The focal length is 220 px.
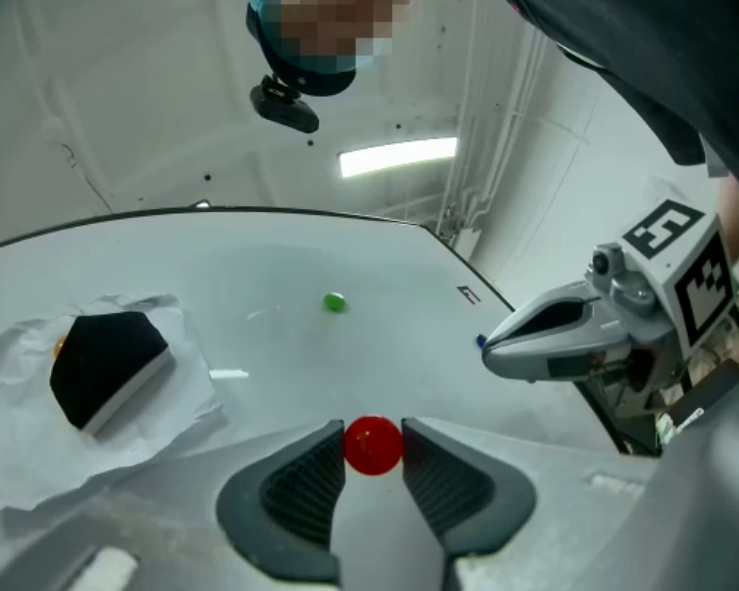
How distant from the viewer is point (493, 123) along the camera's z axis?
2144 mm

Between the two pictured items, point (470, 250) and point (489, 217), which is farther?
point (470, 250)

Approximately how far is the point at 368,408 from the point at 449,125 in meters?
3.546

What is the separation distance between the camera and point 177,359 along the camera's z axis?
16.6 cm

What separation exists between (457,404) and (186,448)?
0.290m

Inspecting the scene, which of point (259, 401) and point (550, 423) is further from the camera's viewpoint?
point (550, 423)

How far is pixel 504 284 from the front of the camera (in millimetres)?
3315

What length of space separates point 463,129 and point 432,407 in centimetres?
307.8

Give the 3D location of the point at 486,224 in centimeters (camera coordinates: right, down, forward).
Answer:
(182.3, -111.6, 316.0)

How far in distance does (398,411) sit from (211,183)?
8.327ft

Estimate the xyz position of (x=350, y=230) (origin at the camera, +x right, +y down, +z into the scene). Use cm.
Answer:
(-4.4, -15.2, 50.1)

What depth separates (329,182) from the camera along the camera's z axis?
7.798ft

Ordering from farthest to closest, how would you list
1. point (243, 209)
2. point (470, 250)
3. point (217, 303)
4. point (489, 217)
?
point (470, 250) → point (489, 217) → point (243, 209) → point (217, 303)

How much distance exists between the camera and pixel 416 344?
1.011 ft

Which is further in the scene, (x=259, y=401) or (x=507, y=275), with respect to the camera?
(x=507, y=275)

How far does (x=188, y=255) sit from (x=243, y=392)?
230 millimetres

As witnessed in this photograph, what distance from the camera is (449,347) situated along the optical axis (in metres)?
0.331

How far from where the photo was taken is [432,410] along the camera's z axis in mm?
235

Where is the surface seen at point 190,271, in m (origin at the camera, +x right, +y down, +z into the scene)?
(-0.241, -0.035, 0.249)

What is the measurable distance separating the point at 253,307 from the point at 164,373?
12.3 cm

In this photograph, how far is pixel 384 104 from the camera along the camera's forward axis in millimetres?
2009

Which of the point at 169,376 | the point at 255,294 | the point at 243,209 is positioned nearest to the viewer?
the point at 169,376

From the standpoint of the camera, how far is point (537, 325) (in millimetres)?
157
